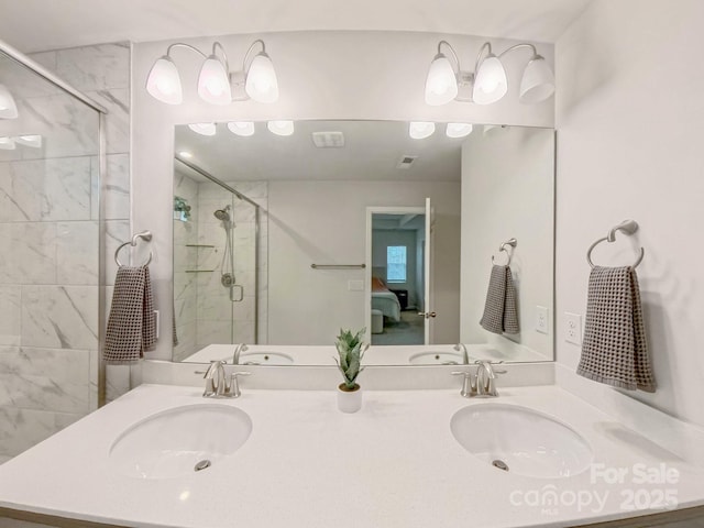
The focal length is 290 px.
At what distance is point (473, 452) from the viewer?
1.03 metres

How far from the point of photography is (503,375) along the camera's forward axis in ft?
4.01

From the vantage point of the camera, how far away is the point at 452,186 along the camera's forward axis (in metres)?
1.29

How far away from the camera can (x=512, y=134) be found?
4.15 feet

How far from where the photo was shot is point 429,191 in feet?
4.23

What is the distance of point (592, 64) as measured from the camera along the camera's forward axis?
1.05 meters

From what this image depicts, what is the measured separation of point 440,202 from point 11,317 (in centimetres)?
196

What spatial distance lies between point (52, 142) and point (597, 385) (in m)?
2.40

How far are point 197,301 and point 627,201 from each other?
1.65 metres

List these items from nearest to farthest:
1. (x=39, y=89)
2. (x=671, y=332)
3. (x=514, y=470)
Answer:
(x=671, y=332)
(x=514, y=470)
(x=39, y=89)

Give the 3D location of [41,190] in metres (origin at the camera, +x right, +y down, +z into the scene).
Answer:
(-1.36, -0.32, 1.26)

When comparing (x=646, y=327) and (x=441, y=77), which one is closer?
(x=646, y=327)

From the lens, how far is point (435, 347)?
1.29m

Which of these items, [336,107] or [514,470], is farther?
[336,107]

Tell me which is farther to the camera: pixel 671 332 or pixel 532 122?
pixel 532 122

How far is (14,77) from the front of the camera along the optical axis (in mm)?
1151

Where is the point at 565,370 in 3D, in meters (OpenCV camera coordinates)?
(0.87, 0.43, 1.17)

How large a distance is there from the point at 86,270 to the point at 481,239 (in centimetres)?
173

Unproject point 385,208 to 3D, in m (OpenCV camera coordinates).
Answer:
(0.15, -0.25, 1.30)

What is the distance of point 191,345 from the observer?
4.11ft

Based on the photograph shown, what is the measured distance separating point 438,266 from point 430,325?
0.87 ft

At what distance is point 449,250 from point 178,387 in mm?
1299

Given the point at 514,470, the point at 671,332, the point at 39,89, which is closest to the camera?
the point at 671,332
